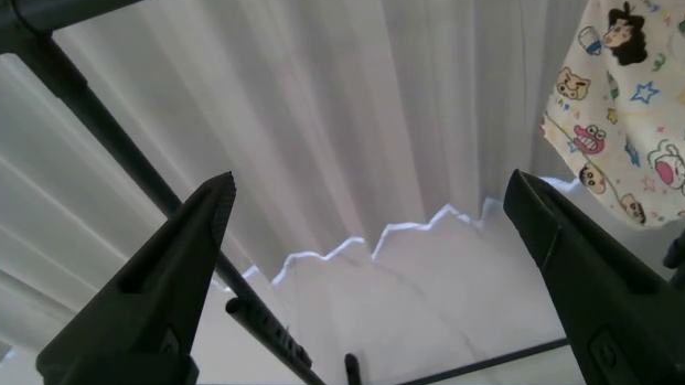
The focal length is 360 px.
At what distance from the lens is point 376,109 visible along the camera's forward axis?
1056mm

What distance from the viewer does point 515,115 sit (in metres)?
1.11

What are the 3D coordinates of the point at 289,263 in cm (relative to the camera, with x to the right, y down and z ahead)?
(-21.1, 28.3, 143.4)

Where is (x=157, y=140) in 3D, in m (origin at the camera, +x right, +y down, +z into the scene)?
(-0.526, -0.147, 1.011)

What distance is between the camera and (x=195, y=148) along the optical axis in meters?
1.05

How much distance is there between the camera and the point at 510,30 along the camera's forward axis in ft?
3.06

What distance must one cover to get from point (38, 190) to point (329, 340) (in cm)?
97.9

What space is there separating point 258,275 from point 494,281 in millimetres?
874

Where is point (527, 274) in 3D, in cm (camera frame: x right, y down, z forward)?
(61.3, 27.1, 117.7)

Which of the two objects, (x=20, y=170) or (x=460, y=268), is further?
(x=460, y=268)

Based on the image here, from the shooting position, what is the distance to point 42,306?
1314 mm

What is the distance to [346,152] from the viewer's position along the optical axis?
114.5 cm

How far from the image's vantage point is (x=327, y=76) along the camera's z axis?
0.97 meters

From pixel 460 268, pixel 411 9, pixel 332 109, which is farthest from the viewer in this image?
pixel 460 268

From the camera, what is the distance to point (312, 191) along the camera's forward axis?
1.23 m

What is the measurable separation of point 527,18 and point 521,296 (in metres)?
0.82

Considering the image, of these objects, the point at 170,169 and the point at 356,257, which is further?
the point at 356,257

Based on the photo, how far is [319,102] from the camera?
101.4cm

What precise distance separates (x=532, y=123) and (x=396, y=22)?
1.848 feet

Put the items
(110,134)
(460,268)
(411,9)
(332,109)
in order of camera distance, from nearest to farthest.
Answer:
(110,134), (411,9), (332,109), (460,268)

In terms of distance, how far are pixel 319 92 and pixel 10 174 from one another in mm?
870

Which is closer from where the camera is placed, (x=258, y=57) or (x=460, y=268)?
(x=258, y=57)

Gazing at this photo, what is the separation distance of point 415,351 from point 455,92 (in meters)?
0.79
